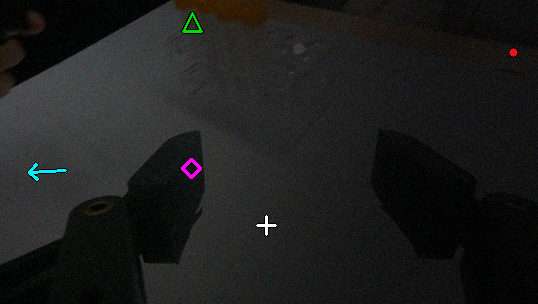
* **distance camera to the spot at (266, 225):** 0.220 m
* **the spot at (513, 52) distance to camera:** 0.355 m
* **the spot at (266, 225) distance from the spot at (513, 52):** 0.395 m
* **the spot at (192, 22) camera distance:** 0.244 m
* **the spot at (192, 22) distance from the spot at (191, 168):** 0.201 m
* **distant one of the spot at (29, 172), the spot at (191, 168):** the spot at (29, 172)
